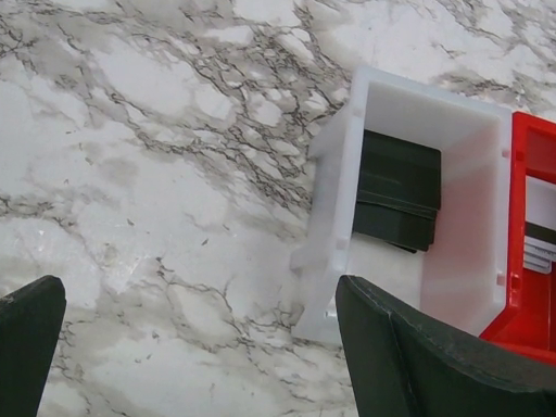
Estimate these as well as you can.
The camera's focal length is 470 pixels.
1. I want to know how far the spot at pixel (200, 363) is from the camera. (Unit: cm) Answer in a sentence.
From where the picture was taken, the spot at pixel (200, 363) is about 32.0 cm away.
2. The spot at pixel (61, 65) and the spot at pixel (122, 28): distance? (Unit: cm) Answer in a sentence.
The direct distance between the spot at pixel (61, 65) and the spot at pixel (122, 28) works out to 5.6 cm.
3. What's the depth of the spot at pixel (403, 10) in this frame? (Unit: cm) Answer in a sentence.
In this image, the depth of the spot at pixel (403, 10) is roughly 44.8 cm.
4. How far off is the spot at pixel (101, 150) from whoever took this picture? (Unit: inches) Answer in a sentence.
The depth of the spot at pixel (101, 150) is 13.1 in.
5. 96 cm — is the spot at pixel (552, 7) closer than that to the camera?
Yes
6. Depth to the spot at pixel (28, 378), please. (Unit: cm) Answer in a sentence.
The range from the camera to the spot at pixel (28, 378) is 11.2 cm.
